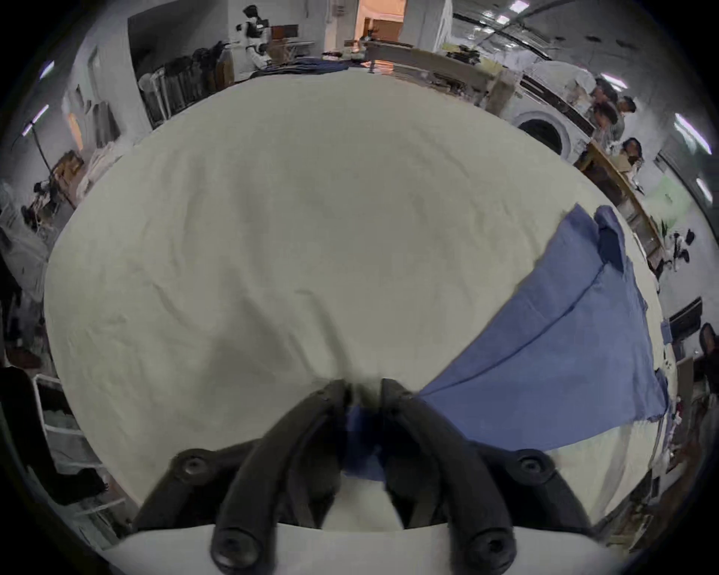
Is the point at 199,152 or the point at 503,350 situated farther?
the point at 199,152

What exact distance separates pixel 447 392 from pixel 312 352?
0.078 meters

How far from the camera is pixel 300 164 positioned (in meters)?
0.178

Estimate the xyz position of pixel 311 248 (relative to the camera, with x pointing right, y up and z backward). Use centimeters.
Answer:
(-3.3, 2.6, -13.8)

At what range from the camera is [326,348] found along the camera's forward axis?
115mm

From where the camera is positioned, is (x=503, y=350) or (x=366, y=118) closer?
(x=503, y=350)

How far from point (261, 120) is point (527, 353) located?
1.337ft

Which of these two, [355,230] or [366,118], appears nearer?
[355,230]

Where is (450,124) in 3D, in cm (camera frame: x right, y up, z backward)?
(16.1, 29.1, -28.5)

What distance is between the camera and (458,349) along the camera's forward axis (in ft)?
0.398

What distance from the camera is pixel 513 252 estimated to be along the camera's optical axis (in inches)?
6.35

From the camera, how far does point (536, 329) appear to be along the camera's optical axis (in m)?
0.132

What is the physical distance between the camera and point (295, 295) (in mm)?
124

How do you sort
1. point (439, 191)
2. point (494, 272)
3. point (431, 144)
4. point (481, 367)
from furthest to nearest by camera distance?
point (431, 144) > point (439, 191) > point (494, 272) > point (481, 367)

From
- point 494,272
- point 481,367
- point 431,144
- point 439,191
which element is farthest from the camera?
point 431,144

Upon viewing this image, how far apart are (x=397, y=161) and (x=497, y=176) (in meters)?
0.146

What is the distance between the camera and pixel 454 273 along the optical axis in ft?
0.468

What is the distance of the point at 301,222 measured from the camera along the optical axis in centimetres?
14.7

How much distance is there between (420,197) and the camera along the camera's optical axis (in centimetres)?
17.3

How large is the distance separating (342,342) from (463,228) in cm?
13.5

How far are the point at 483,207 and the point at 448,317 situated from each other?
13.2 cm

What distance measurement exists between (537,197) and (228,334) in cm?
38.5

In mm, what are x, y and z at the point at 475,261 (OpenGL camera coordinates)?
(90, 21, -150)
